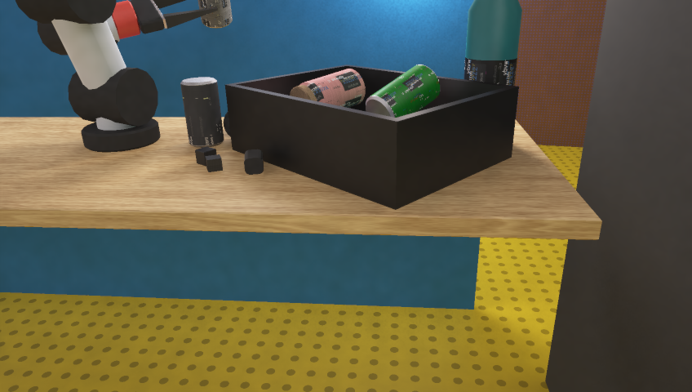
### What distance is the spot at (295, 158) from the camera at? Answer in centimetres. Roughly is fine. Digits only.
81

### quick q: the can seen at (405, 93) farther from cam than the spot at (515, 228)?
Yes

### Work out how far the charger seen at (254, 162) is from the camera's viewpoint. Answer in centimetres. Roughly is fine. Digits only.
81

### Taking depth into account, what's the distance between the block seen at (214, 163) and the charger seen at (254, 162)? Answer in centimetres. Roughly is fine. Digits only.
7

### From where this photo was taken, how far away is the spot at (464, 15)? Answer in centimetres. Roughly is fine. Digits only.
136

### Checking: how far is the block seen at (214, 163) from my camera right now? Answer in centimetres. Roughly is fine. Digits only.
83

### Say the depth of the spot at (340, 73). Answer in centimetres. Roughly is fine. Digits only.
89

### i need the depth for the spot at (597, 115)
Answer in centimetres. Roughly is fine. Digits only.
106

